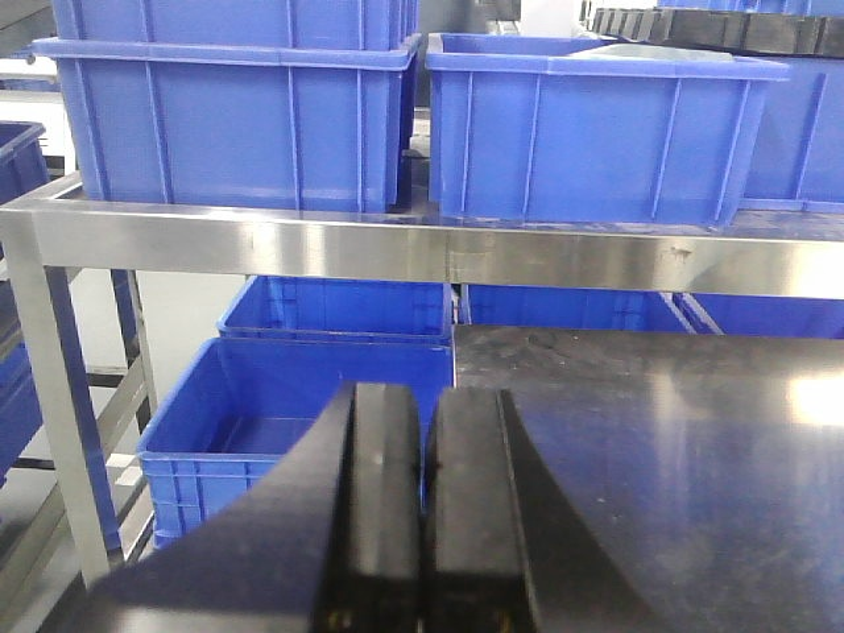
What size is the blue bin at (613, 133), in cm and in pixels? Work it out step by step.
Actual span ≈ 31.9 cm
Edge pixels: (432, 126), (754, 139)
Apparent span = √((754 - 432)² + (139 - 126)²) = 322 px
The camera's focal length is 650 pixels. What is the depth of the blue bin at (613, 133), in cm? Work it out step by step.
Depth = focal length · actual span / apparent span = 650 · 31.9 / 322 = 64.4 cm
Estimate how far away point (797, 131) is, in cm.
74.5
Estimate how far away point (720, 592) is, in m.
0.370
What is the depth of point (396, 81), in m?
0.636
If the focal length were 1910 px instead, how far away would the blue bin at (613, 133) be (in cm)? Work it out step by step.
Depth = focal length · actual span / apparent span = 1910 · 31.9 / 322 = 189.2 cm
